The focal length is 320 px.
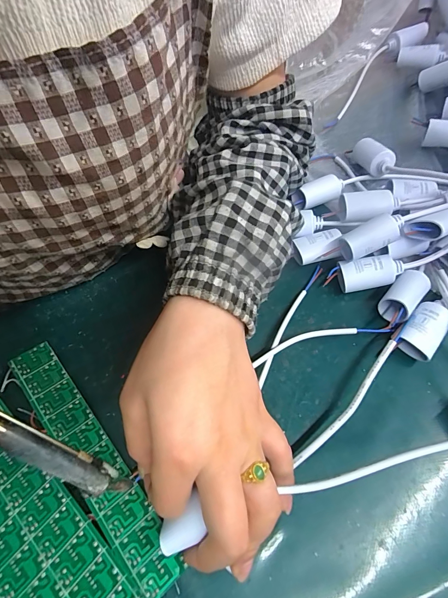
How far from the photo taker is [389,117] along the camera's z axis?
1.292 ft

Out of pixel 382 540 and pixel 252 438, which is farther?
pixel 382 540

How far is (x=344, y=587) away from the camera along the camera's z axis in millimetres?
199

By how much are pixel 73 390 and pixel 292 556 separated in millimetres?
188

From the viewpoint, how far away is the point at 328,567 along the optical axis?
0.204 metres

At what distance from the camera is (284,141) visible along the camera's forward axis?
269 mm

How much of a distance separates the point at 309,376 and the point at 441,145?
31.1 centimetres

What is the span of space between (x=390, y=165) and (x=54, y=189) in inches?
11.85

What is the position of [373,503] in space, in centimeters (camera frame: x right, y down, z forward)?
(10.0, 13.7, 21.9)

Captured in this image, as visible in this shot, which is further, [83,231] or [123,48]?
[83,231]

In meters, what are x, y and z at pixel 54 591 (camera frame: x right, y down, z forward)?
(-0.098, 0.169, 0.188)

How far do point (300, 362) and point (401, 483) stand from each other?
0.104 m

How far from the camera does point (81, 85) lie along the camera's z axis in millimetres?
153

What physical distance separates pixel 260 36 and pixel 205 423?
255mm

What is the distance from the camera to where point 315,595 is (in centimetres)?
19.7

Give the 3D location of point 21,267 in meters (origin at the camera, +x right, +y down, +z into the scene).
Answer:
(-0.136, -0.021, 0.217)

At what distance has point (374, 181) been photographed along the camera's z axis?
13.86 inches

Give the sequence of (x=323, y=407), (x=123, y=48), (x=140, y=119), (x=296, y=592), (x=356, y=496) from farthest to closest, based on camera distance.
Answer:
1. (x=323, y=407)
2. (x=356, y=496)
3. (x=296, y=592)
4. (x=140, y=119)
5. (x=123, y=48)

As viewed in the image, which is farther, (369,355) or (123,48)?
(369,355)

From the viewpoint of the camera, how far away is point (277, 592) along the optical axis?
19.8cm

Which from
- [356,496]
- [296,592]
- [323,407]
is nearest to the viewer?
[296,592]

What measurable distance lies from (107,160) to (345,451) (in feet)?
0.795

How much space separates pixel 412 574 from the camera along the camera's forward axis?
20.1cm
